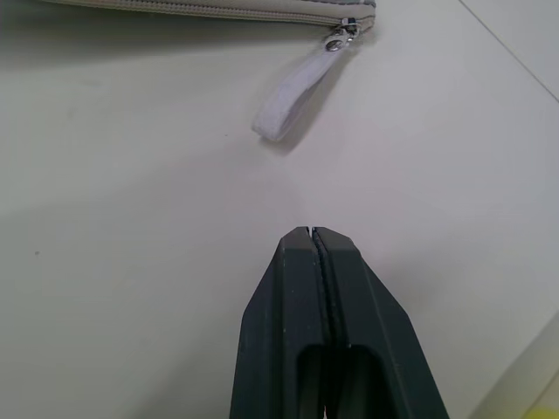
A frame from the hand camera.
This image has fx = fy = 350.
Between the point at (348, 290) and the point at (244, 168), the nearer to the camera turns out to be the point at (348, 290).
Between the point at (331, 343) and the point at (262, 160), the nearer to the camera turns out to be the point at (331, 343).
The picture puts the point at (235, 13) at a depth of 12.2 cm.
The 3D distance between the point at (235, 13) and the point at (331, 343) comes to 11.5 cm.
The estimated distance from the point at (244, 168) to the point at (262, 160) is 0.7 cm.
